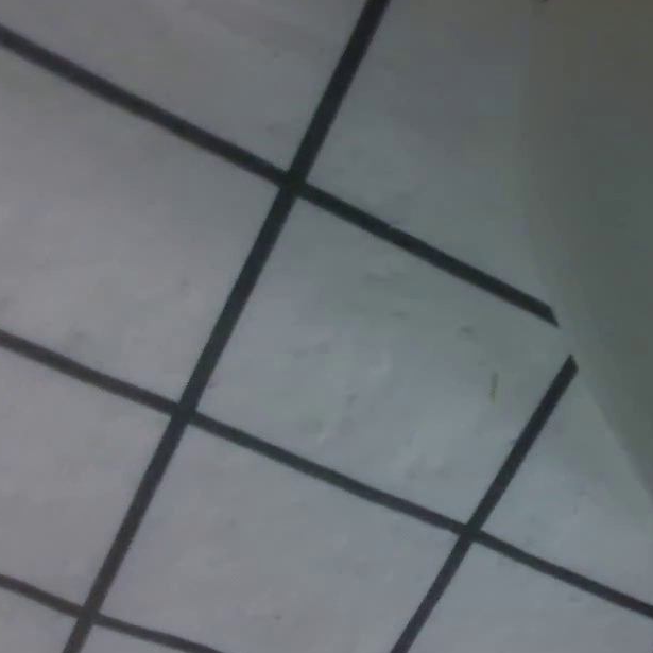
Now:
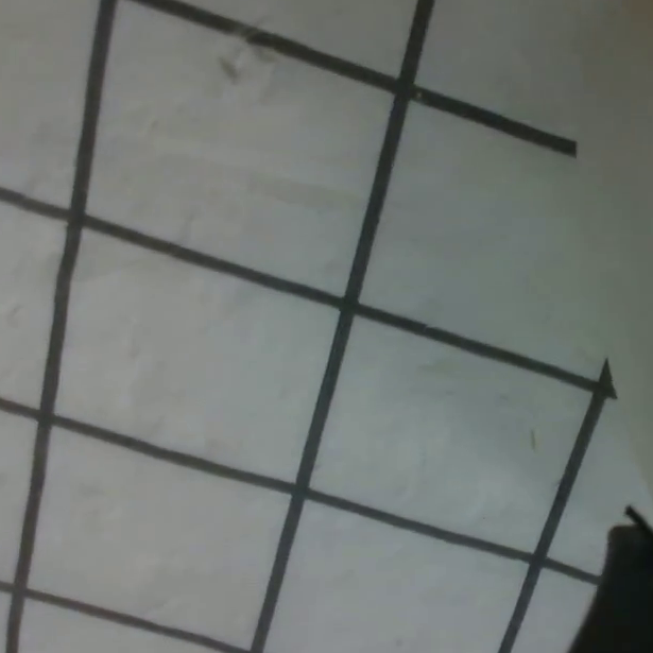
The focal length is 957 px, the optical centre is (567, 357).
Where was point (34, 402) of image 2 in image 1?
out of view
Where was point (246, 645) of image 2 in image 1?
[79, 599]
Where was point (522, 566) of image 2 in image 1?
[450, 538]
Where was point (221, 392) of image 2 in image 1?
[99, 269]
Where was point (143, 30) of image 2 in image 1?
out of view
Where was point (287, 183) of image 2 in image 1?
[235, 5]
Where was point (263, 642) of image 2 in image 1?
[102, 598]
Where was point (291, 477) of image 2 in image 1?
[175, 393]
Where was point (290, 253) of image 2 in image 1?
[224, 100]
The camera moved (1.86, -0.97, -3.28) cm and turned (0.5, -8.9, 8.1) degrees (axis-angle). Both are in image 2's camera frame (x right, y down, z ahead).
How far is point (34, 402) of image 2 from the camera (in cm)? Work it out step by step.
Same point in image 1: out of view, so can't triangulate
Depth ≈ 17.7 cm
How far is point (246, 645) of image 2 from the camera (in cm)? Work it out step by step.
Same point in image 1: (79, 599)
Lens distortion: small
Corrected for the turn = (79, 599) rotated by (-0.5, 8.9, -8.1) degrees = (289, 646)
Parallax in x = 289 - 246 = 43 px
Pixels from centre = 289 - 567 = -278 px
Depth = (focal length × move right - pixels from centre × move ahead) / parallax = (957 × 1.86 - (-278) × (-3.28)) / 43 = (1780.02 - 911.84) / 43 = 868.18 / 43 = 20.2 cm
